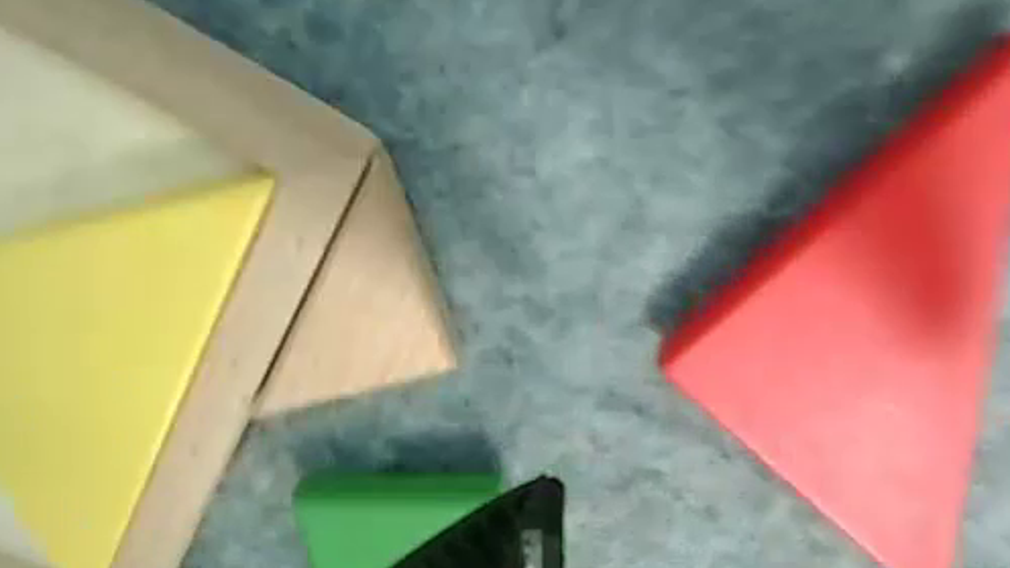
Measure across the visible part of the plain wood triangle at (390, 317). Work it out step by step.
Actual span ≈ 2.2 cm
Edges: (316, 282), (450, 346)
Span in the image = √((450 - 316)² + (346 - 282)²) = 148 px
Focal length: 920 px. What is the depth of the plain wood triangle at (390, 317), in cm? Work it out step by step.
Depth = focal length × actual span / span in the image = 920 × 2.2 / 148 = 13.7 cm
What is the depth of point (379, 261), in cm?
13.3
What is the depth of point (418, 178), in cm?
13.6
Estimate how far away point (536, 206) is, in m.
0.137
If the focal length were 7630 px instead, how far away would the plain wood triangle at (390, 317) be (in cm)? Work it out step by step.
Depth = focal length × actual span / span in the image = 7630 × 2.2 / 148 = 113.4 cm
